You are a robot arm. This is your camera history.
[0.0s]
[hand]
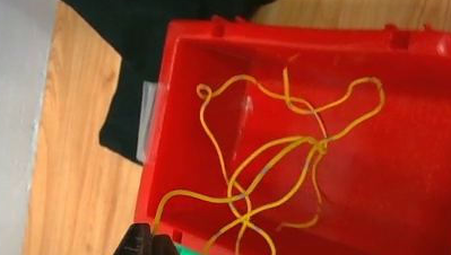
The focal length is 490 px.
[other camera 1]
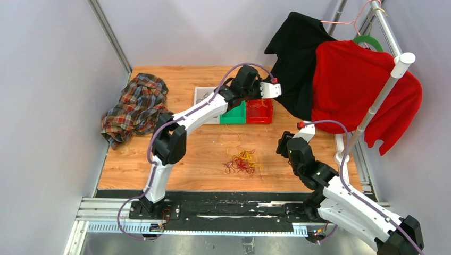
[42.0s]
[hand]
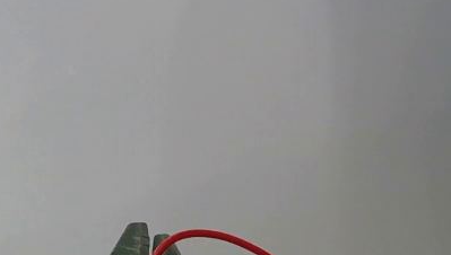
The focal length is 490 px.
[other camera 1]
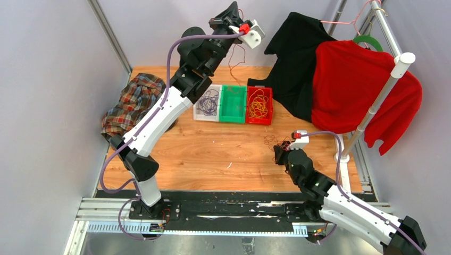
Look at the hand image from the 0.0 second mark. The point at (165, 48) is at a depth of 274 millimeters.
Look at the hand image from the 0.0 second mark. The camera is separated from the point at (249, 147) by 329 millimeters.
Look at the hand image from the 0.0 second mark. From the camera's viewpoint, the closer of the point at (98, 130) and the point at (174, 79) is the point at (174, 79).
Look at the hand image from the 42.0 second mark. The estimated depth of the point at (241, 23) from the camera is 502 millimeters.
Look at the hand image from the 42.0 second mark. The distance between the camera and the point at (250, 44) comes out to 505 millimeters.
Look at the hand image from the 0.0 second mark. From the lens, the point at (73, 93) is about 437 millimeters away.
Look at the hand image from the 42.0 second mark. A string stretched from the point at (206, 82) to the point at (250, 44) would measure 57 millimeters.
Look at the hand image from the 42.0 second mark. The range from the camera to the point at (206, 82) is 501 millimeters.
